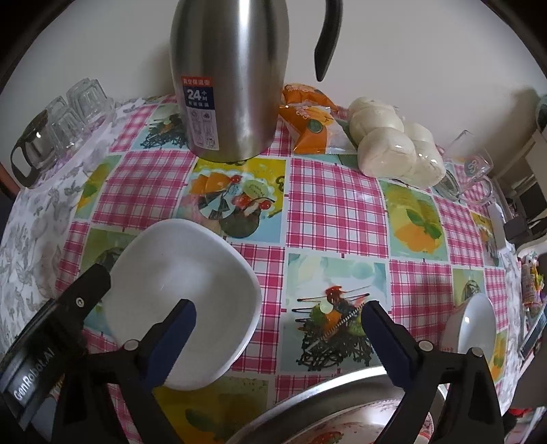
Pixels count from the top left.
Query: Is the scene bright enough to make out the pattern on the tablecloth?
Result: Yes, the table is lit well enough that the checks and printed pictures are easy to see.
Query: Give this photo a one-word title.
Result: Tabletop
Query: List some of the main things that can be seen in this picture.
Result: Steel jug, white bowl, orange packet, clear glasses, patterned tablecloth, black gripper
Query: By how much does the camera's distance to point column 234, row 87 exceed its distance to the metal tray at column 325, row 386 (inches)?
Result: 1.7
